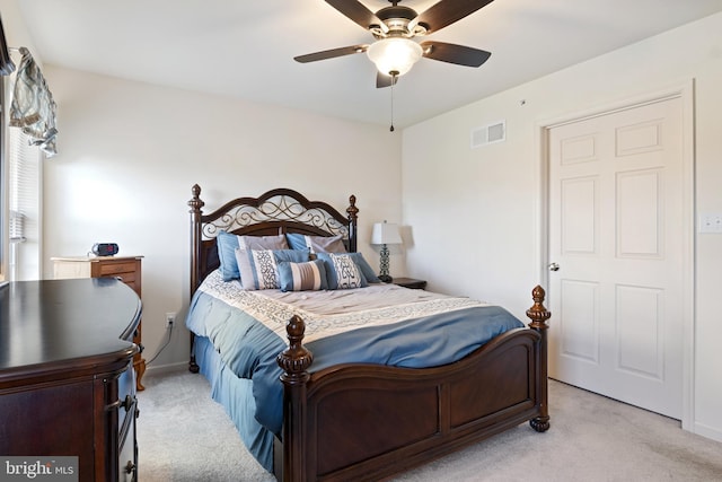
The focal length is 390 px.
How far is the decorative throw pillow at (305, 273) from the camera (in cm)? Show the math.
Opposite edges: (277, 277), (326, 274)
Real size ≈ 38.0 cm
Size in the image = sqrt((326 - 277)^2 + (277 - 274)^2) = 49 px
Distance from the camera = focal length * real size / size in the image = 390 * 38.0 / 49 = 302.4 cm
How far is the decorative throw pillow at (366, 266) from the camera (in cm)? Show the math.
Opposite edges: (355, 252), (374, 283)
Real size ≈ 33.5 cm
Size in the image = sqrt((374 - 355)^2 + (283 - 252)^2) = 36 px
Distance from the camera = focal length * real size / size in the image = 390 * 33.5 / 36 = 362.9 cm
